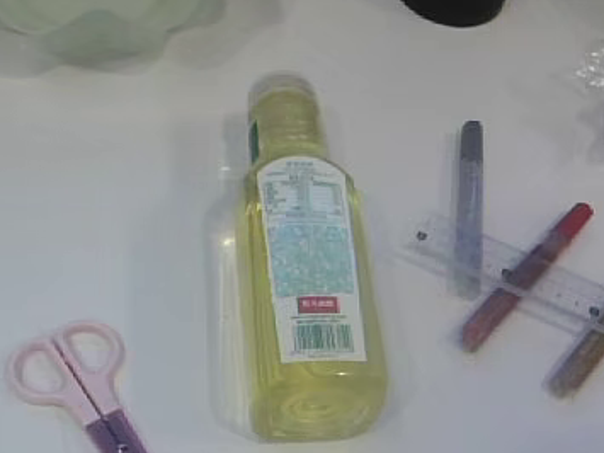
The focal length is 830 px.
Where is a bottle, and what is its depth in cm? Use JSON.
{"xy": [317, 361], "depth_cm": 35.3}
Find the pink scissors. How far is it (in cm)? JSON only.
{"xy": [85, 394], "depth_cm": 39.8}
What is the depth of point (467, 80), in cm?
55.4
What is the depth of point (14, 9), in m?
0.518
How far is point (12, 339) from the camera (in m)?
0.409
